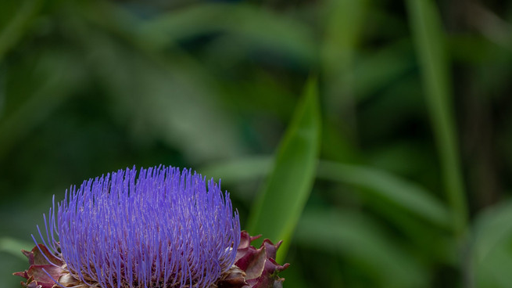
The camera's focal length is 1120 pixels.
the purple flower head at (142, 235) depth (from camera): 39.9 centimeters.
